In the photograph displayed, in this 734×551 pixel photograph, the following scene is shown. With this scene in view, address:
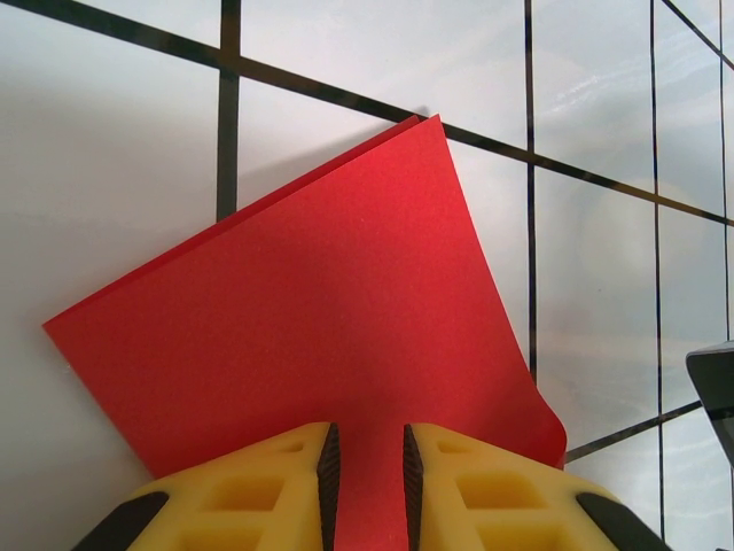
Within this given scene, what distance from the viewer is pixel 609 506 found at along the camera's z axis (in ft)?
0.199

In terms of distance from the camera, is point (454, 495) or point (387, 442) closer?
point (454, 495)

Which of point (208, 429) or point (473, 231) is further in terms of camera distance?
point (473, 231)

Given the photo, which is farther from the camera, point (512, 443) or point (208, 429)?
point (512, 443)

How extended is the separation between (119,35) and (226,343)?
0.184 feet

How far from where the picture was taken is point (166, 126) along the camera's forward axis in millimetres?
80

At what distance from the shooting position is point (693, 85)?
240 mm

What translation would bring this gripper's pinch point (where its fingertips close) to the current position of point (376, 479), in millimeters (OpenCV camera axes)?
(1, 13, 11)

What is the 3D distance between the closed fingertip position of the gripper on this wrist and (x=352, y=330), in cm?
2.4

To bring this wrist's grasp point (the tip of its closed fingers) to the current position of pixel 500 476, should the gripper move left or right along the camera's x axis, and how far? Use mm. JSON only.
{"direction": "right", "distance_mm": 20}

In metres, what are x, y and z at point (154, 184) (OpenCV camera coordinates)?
(-0.036, -0.016, 0.078)

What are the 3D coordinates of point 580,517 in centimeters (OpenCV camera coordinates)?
(2.8, 3.1, 5.8)

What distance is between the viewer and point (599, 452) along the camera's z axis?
0.552 feet

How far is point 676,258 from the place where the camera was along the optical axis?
0.219 metres

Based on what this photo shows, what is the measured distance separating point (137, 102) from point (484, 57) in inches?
3.94

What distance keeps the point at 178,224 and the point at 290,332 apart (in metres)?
0.030

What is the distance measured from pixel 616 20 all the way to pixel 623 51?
0.013m

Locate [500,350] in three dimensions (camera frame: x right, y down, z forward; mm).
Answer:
(40, 21, 133)

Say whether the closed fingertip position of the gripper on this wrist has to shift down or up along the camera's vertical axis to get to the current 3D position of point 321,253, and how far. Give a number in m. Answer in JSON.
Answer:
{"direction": "up", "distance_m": 0.040}

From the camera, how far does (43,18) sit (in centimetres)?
6.9

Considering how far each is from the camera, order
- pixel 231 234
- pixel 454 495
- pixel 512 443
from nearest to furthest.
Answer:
pixel 454 495, pixel 231 234, pixel 512 443

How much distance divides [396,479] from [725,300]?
0.256 metres

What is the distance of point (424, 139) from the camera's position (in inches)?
4.56

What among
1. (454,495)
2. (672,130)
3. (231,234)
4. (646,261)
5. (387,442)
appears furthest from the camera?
(672,130)

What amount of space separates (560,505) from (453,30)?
0.392ft

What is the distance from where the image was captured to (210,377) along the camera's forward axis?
0.083 meters

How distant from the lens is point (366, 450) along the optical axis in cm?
10.4
